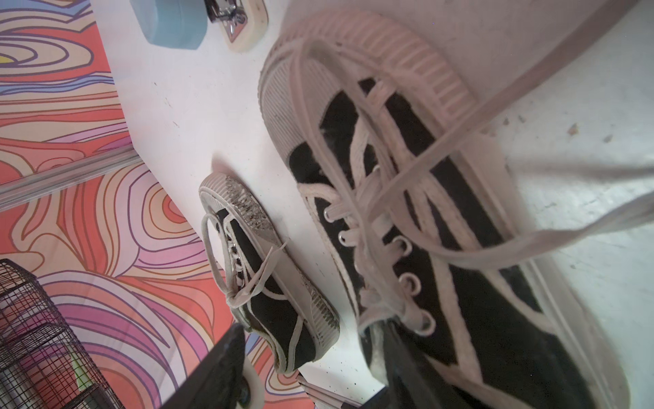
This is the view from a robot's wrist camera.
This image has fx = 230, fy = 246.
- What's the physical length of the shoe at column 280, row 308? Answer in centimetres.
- 23.3 centimeters
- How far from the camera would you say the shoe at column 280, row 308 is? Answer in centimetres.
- 25.4 centimeters
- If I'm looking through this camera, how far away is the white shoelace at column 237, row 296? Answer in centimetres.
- 25.5 centimeters
